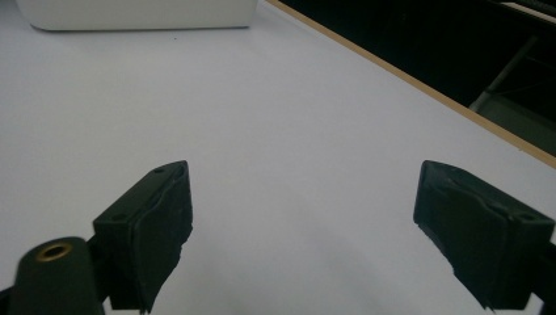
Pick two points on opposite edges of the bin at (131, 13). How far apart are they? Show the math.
Actual size: about 25.3 cm
Edge pixels: (24, 15), (252, 15)
Size in pixels = 252 - 24 = 228 px
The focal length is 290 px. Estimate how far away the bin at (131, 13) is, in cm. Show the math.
Depth = focal length * actual size / size in pixels = 290 * 25.3 / 228 = 32.2 cm
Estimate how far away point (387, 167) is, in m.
0.25
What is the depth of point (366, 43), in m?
1.49
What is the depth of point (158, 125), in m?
0.22
